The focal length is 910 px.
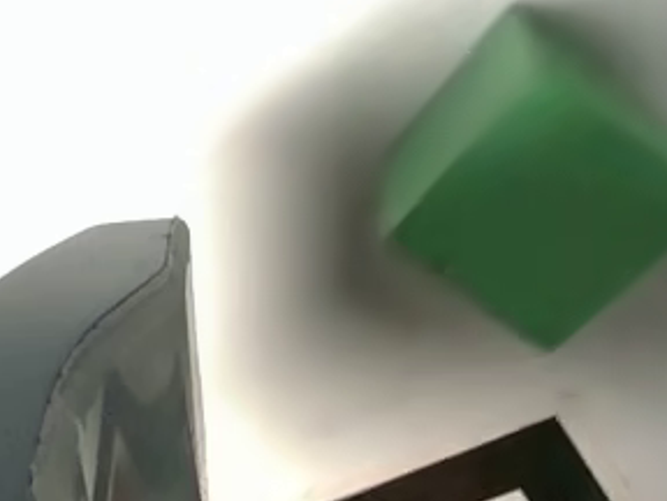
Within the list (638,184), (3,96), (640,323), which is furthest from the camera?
(640,323)

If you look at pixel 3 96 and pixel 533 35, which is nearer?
pixel 533 35

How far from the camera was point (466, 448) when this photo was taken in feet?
0.79

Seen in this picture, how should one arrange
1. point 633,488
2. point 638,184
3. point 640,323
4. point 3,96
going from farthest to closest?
point 633,488, point 640,323, point 3,96, point 638,184

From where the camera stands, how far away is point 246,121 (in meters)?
0.20

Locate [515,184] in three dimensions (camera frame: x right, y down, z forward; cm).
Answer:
(3.0, -1.1, 16.2)

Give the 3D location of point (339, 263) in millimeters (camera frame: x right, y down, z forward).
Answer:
(1, 3, 216)

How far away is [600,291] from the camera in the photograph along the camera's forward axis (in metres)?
0.17

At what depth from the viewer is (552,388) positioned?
0.754ft

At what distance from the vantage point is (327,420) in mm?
238

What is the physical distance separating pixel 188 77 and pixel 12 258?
67 mm

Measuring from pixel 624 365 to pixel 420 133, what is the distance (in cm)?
8.0

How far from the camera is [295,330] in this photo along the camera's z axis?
0.738 feet

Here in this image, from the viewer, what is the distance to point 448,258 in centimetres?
16.9

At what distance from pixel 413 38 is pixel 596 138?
4.9 centimetres

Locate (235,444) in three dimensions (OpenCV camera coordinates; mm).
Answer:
(-27, 53, 243)

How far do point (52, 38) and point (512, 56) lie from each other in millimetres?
95

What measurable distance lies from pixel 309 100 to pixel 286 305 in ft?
0.17

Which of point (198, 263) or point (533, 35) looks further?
point (198, 263)

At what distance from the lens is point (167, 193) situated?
209mm

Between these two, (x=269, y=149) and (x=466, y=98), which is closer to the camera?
(x=466, y=98)

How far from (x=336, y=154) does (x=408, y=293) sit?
0.04 meters

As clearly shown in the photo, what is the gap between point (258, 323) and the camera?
225 millimetres
